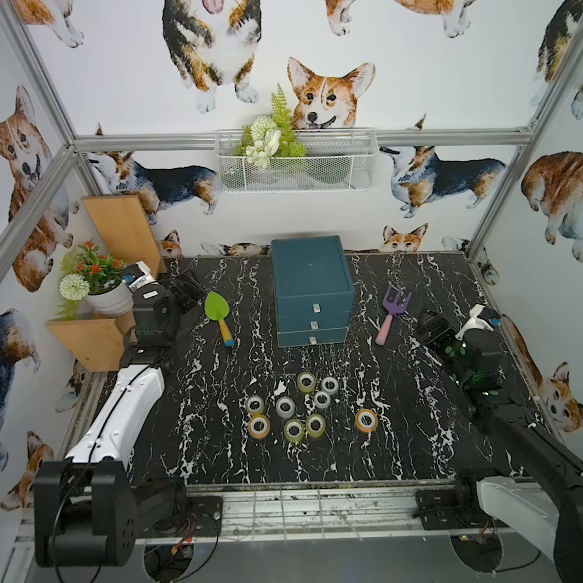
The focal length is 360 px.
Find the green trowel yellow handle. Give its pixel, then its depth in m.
(216, 307), 1.103 m
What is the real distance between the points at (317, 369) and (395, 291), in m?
0.370
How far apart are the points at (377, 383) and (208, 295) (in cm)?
55.6
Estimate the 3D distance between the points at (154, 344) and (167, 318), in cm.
4.9
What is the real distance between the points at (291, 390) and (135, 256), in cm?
64.5
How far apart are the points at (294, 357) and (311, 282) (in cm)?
24.4
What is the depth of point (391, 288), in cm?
114.3
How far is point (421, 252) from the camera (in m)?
1.262
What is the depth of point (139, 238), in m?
1.080
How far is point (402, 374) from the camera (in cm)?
96.2
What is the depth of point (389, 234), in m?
1.230
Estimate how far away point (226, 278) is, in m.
1.191
